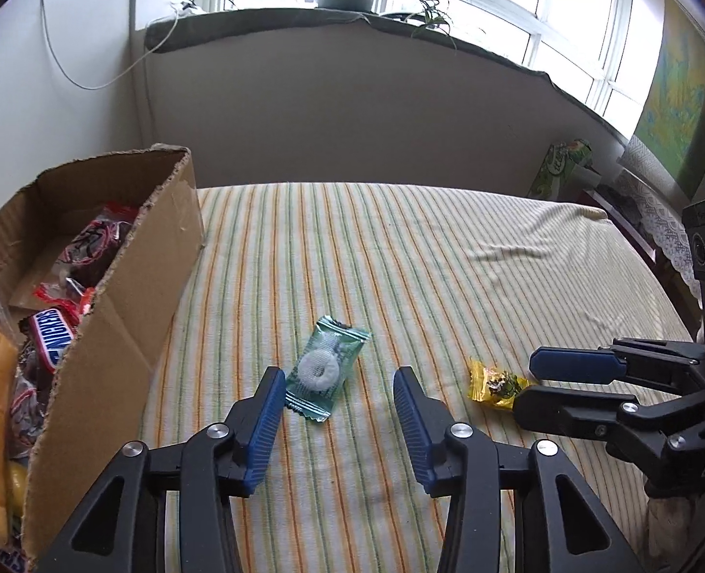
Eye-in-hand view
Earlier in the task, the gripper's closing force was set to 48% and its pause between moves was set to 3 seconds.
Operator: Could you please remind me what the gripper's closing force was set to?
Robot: The gripper's closing force was set to 48%.
Operator: how about the green mint packet at (326, 366), is it farther than 10 inches from the camera
Answer yes or no.
Robot: No.
Operator: Which is farther out, the cardboard box at (118, 285) or the surface at (301, 167)?
Robot: The surface at (301, 167).
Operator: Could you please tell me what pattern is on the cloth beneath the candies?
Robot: Orange and green stripes
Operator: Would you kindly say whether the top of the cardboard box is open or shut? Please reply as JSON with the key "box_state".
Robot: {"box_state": "open"}
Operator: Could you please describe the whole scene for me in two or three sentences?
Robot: A black gripper with blue-tipped fingers reaches over a cloth-covered surface, where a green wrapped candy and a yellow wrapped candy are lying. On the left is a cardboard box with several wrapped sweets inside. A grey panel and bright windows are in the background.
Operator: Give me the depth of the surface at (302, 438). A rough figure will do.
Robot: Approximately 4 inches.
